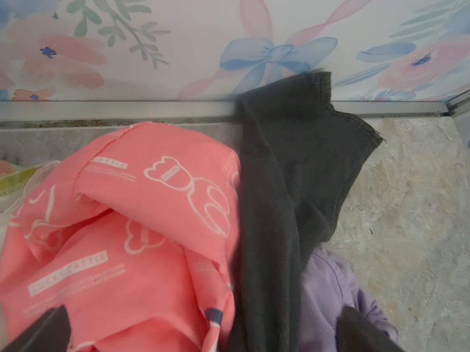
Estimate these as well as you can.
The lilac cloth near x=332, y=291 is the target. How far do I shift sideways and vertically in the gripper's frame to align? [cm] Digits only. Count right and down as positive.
[+10.2, +9.3]

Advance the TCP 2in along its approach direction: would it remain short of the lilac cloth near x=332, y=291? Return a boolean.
True

